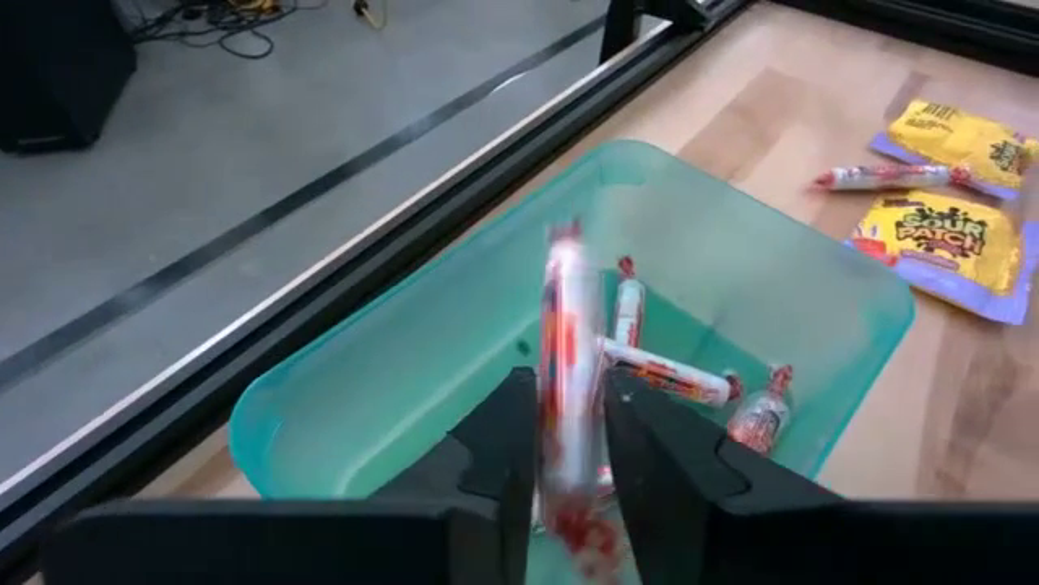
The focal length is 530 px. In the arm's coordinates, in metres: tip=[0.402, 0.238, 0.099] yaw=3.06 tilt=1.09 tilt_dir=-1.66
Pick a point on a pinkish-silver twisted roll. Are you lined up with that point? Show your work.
Pinkish-silver twisted roll: at (562, 351)
Where the gripper would land if it went straight down: (572, 389)
Offset right in the image ≈ -0.002 m
Offset up in the image ≈ 0.003 m
Image right, in the arm's axes = (cos(yaw), sin(yaw)) = (cos(3.06), sin(3.06)) = (-0.997, 0.082)
Image up, in the arm's axes = (-sin(yaw), cos(yaw)) = (-0.082, -0.997)
Move = offset right × image right + offset up × image up = -0.002 × (-0.997, 0.082) + 0.003 × (-0.082, -0.997) = (0.002, -0.003) m
Goal = tip + move = (0.402, 0.238) + (0.002, -0.003) = (0.404, 0.235) m
Distance to move = √(0.002² + (-0.003)²) = 0.004 m
Lined up (within 0.02 m)? 0.004 < 0.02, so yes
